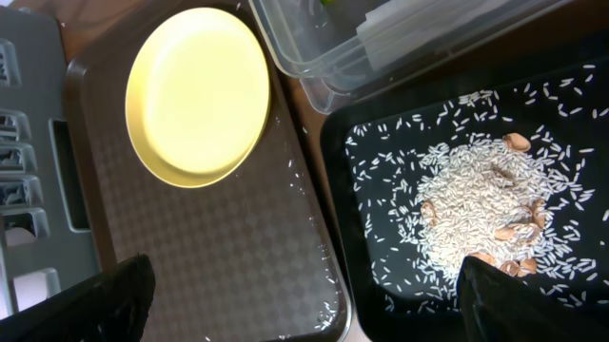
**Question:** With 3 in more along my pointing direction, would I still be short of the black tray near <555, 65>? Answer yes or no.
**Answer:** Yes.

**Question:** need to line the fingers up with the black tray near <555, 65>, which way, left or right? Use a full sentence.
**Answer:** With respect to the fingers, the black tray near <555, 65> is located on the right.

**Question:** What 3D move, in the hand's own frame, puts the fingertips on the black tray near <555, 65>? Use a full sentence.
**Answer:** In the end effector's own frame, reaching the black tray near <555, 65> takes a move of 7.0 in to the right, 1.9 in up and 6.1 in forward.

